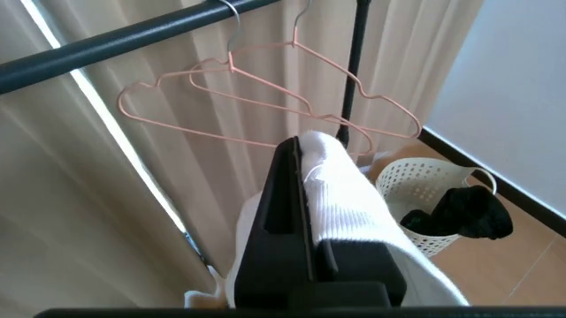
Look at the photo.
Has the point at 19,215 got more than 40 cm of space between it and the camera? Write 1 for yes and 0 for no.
1
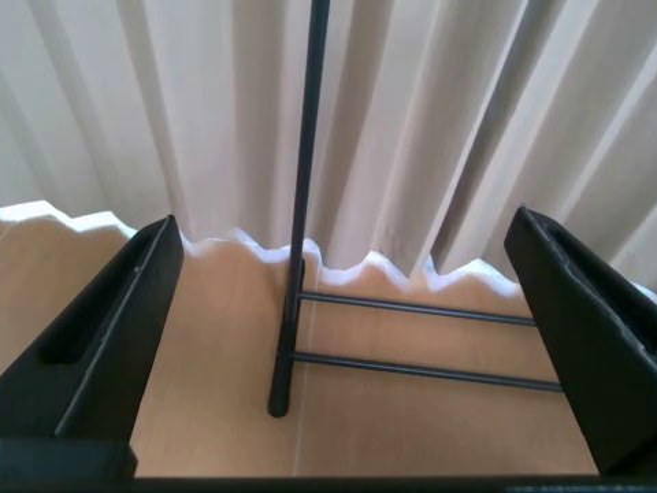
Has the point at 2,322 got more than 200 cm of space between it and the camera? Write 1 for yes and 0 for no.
0
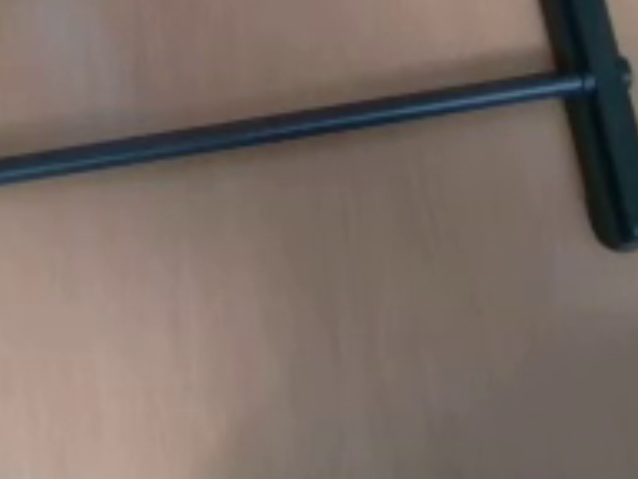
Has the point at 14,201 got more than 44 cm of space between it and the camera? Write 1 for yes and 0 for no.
1
